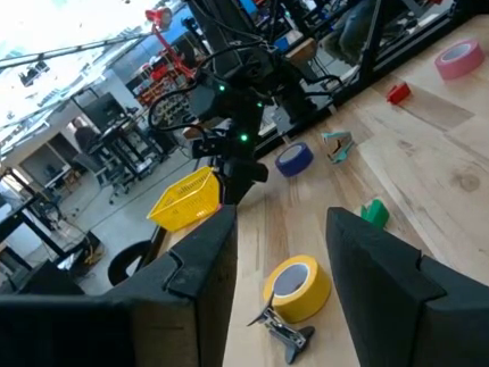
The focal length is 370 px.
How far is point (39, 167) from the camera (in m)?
4.134
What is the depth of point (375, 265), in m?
0.074
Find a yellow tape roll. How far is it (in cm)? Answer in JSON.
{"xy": [298, 281], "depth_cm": 35.0}
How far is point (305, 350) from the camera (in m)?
0.311
